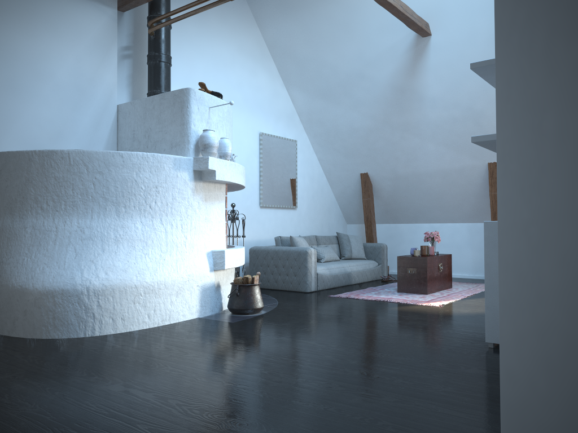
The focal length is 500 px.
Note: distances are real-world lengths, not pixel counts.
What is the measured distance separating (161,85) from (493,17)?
420 cm

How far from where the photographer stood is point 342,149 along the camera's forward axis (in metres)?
8.85

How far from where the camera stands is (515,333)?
1622 millimetres

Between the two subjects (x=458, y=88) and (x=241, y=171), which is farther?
(x=458, y=88)

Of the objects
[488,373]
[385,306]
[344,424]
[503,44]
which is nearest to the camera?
[503,44]

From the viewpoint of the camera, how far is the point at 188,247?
4.91m

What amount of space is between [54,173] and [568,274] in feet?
13.9

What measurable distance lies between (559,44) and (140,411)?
2276mm

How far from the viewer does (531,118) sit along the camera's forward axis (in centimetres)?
154

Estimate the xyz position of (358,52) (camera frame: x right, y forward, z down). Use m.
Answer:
(1.04, 7.48, -2.46)

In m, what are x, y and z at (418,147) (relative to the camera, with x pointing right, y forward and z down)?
(2.09, 8.09, -1.12)

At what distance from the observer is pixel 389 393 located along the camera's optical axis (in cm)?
265

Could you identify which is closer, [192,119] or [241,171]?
[192,119]

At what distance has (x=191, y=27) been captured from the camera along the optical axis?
6.89m

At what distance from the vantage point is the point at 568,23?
54.0 inches

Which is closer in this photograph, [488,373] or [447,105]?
[488,373]

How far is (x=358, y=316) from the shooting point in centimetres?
495

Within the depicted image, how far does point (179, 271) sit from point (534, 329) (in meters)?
3.68

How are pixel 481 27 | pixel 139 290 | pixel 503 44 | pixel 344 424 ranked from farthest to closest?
pixel 481 27 > pixel 139 290 > pixel 344 424 > pixel 503 44

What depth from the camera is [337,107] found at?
8321 millimetres

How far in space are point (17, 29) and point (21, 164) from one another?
1.43 metres

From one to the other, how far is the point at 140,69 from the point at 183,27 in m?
1.02

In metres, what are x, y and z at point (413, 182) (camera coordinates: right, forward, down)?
(2.14, 8.60, -0.59)
